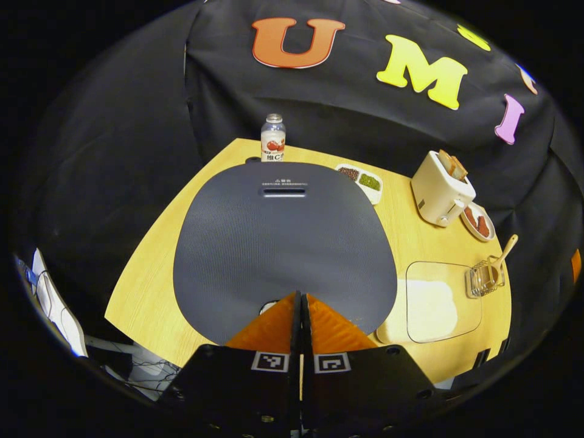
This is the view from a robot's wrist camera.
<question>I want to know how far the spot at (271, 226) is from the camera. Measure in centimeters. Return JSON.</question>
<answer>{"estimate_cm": 17.8}</answer>
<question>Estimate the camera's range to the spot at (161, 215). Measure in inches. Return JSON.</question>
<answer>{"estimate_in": 15.7}</answer>
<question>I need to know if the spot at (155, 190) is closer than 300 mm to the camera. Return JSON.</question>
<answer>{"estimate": false}</answer>
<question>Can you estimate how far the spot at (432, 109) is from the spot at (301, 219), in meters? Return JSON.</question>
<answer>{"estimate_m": 0.727}</answer>
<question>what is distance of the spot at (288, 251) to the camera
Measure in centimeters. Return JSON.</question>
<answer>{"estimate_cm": 16.5}</answer>
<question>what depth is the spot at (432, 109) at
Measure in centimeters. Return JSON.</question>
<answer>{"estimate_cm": 45.5}</answer>
